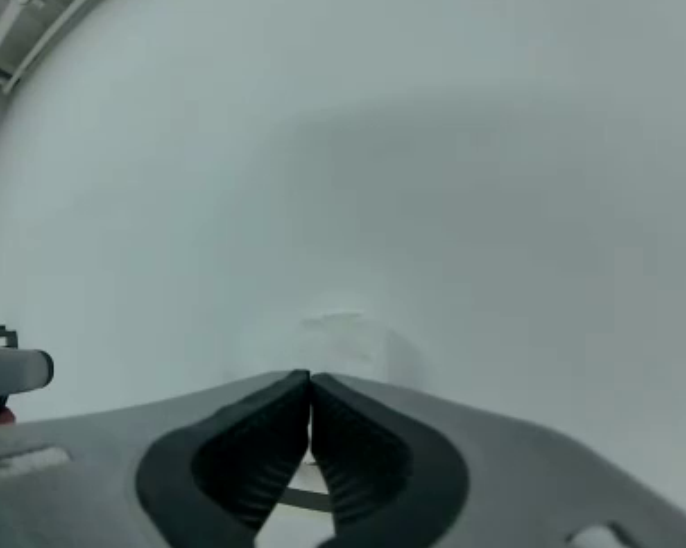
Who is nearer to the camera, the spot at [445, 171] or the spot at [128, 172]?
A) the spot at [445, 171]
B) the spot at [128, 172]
A) the spot at [445, 171]
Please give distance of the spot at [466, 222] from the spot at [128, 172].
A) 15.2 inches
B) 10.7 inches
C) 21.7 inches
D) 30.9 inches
C) 21.7 inches
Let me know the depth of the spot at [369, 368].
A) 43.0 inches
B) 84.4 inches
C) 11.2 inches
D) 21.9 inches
C) 11.2 inches
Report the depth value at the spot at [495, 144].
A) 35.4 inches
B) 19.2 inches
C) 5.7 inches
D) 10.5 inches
D) 10.5 inches
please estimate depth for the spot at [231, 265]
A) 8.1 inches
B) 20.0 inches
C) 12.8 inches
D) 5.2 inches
C) 12.8 inches
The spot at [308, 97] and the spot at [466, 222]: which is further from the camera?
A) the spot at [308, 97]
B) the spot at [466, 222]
A) the spot at [308, 97]
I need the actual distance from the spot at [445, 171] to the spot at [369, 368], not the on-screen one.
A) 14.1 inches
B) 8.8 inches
B) 8.8 inches
